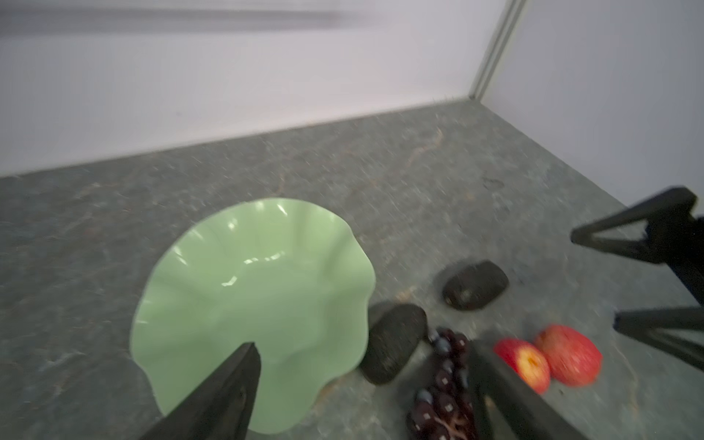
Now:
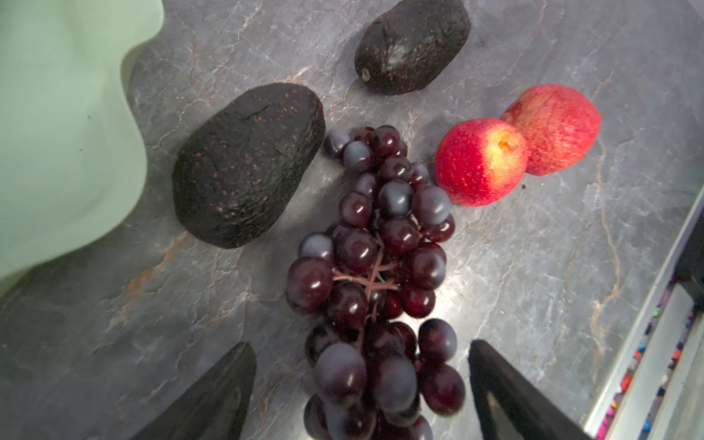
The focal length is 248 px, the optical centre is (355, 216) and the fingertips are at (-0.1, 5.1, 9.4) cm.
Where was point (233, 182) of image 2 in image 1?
[391, 353]
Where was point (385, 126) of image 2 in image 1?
[460, 333]
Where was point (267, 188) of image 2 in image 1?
[403, 358]
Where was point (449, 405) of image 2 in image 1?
out of view
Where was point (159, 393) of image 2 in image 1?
out of view
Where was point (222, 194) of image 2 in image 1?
[387, 358]
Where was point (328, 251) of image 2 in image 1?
[431, 401]
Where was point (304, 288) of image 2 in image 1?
[422, 418]
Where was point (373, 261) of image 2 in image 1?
[452, 415]
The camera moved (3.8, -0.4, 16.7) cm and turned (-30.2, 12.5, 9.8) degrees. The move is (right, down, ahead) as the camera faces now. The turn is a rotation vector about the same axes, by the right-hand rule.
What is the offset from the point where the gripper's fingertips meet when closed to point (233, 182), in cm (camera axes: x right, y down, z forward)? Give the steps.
Same point in image 1: (391, 353)
Lens distortion: small
With the camera's turn undone = (391, 353) rotated by (30.2, -12.5, -9.8) degrees = (344, 207)
Shift in x = 344 - 233 = 111 px
Pixels from centre = 344 - 355 = -11 px
Depth = (focal length · move right - pixels from centre · move ahead) / shift = (248 · 3.8 - (-11) · 16.7) / 111 = (942.4 - (-183.7)) / 111 = 1126.1 / 111 = 10.1 cm
Right of the camera = (x - centre x) · depth / focal length = (233 - 355) · 10.1 / 248 = -5.0 cm
Down from the camera = (y - centre y) · depth / focal length = (182 - 216) · 10.1 / 248 = -1.4 cm
From the fingertips = (right, down, depth) - fingertips = (-5.0, -1.4, 10.1) - (-0.1, 5.1, 9.4) = (-4.9, -6.5, 0.7) cm
Between the fingers? no
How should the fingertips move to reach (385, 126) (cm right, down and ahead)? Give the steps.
Same point in image 1: (460, 333)
Lens distortion: small, but non-square pixels can throw off triangulation
Depth by eye ≈ 15.0 cm
Right of the camera ≈ 1.9 cm
Down from the camera ≈ -5.1 cm
From the fingertips = (right, down, depth) - fingertips = (1.9, -5.1, 15.0) - (-0.1, 5.1, 9.4) = (2.0, -10.2, 5.6) cm
Between the fingers? no
